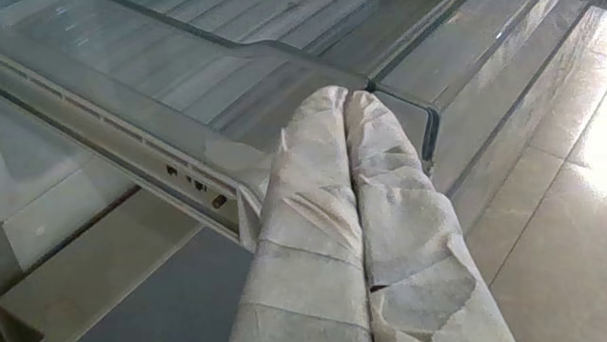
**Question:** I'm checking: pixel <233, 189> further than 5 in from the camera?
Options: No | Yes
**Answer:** Yes

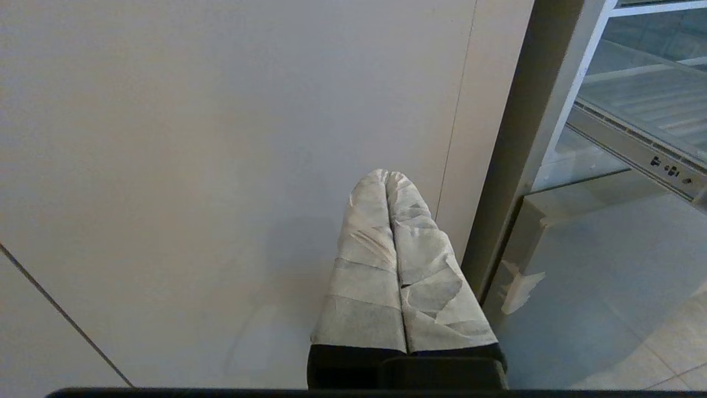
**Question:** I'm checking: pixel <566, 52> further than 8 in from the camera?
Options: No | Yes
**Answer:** Yes

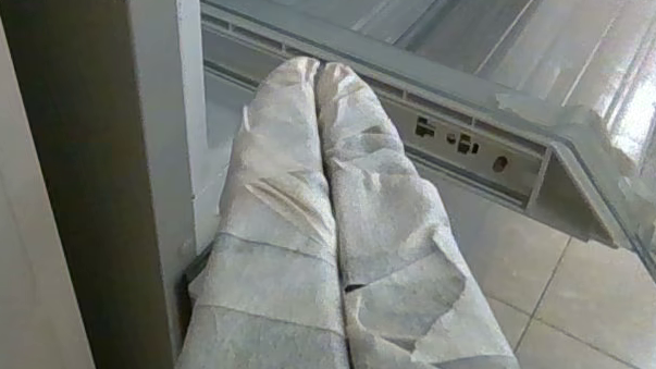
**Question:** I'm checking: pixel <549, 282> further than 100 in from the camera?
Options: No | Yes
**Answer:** No

